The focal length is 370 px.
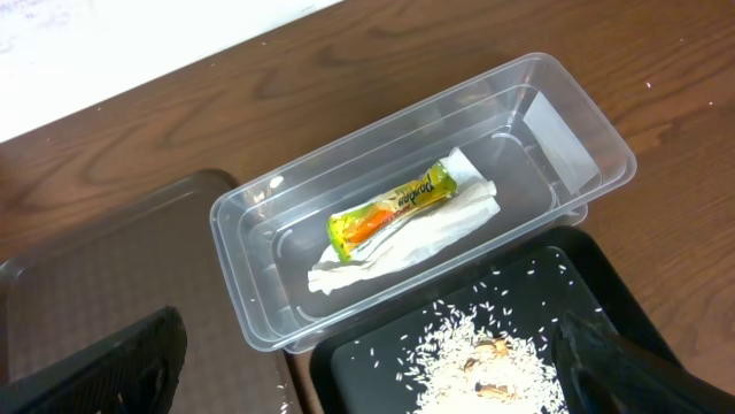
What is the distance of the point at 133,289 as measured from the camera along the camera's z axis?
1.314 feet

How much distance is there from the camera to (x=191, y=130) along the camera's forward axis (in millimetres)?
464

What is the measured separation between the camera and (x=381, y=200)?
365 mm

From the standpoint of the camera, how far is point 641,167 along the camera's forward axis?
14.81 inches

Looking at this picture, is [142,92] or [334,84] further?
[142,92]

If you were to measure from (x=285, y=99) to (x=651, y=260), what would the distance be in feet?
1.399

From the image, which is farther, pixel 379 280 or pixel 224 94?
pixel 224 94

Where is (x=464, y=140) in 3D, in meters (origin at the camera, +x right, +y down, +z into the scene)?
(0.107, -0.069, 0.399)

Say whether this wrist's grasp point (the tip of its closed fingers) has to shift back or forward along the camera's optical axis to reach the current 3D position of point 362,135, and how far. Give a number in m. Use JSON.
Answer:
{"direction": "forward", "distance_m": 0.221}

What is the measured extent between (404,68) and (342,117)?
3.89 inches

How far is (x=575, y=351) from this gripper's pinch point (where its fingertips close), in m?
0.050

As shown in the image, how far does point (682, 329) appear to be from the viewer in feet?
1.066

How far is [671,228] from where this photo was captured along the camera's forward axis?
1.160ft

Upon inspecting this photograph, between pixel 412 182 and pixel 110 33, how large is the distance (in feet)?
1.255

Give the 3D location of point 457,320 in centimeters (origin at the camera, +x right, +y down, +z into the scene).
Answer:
(8.7, 10.7, 34.7)

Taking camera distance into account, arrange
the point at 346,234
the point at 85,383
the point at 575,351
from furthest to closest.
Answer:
the point at 346,234
the point at 575,351
the point at 85,383

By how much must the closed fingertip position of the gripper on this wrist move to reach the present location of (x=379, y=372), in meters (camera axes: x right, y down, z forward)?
(0.014, 0.118, 0.246)

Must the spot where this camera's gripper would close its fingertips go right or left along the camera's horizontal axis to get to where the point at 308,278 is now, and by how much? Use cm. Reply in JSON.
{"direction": "left", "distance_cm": 5.3}

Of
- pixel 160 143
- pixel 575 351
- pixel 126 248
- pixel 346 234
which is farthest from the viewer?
pixel 160 143

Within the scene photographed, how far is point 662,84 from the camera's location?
1.322 ft

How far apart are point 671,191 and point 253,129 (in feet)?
1.489

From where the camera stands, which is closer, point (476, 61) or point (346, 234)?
point (346, 234)

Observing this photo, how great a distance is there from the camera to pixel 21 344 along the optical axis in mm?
395

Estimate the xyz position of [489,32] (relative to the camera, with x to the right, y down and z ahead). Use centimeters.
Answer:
(15.4, -21.2, 45.6)

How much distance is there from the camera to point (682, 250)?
346 millimetres

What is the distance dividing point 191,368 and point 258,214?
0.169 m

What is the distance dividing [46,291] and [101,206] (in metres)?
0.108
